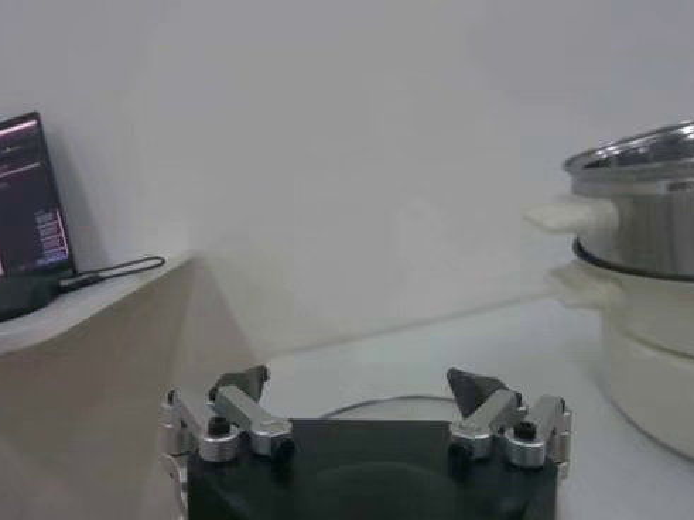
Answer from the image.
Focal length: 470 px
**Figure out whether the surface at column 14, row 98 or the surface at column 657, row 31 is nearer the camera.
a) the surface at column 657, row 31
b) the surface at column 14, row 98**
a)

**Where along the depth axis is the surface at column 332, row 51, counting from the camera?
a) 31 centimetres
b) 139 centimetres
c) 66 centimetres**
c)

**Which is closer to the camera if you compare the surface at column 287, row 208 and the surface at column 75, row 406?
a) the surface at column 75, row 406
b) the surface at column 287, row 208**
b)

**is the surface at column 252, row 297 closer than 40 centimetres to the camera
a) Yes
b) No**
b)

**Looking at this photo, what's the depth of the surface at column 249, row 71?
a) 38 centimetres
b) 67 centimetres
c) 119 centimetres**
b)

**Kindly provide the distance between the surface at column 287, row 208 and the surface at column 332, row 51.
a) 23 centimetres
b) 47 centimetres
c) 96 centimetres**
a)

